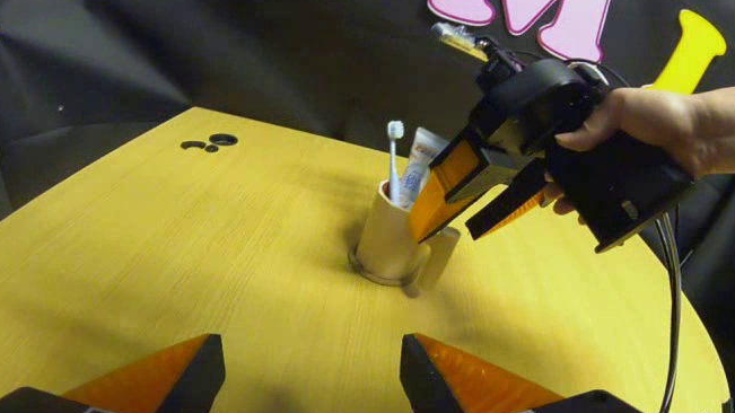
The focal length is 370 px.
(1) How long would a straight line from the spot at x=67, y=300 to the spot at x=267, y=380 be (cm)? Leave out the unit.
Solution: 20.2
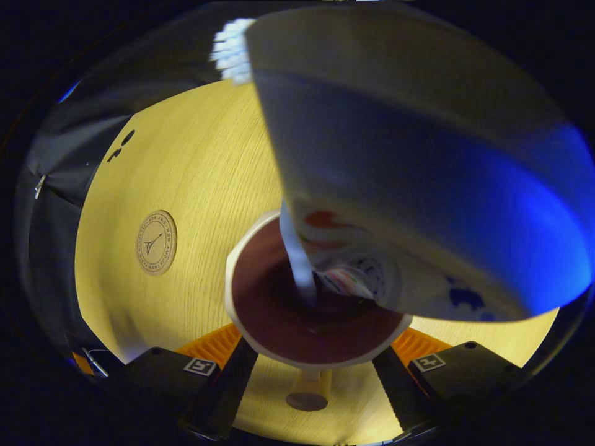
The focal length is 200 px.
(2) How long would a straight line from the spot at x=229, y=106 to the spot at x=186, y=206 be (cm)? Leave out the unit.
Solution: 19.0
